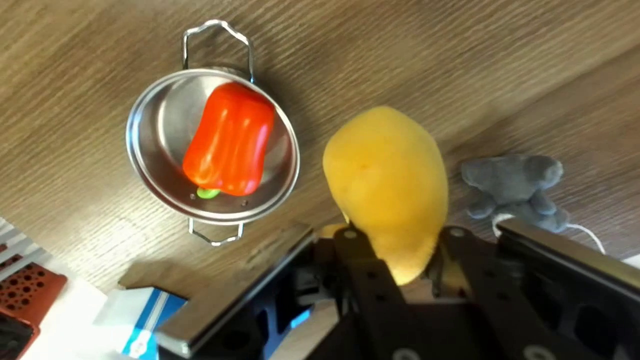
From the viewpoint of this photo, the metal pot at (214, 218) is 237 mm away.
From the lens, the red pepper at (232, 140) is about 199 mm away.
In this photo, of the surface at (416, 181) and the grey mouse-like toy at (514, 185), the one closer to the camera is the surface at (416, 181).
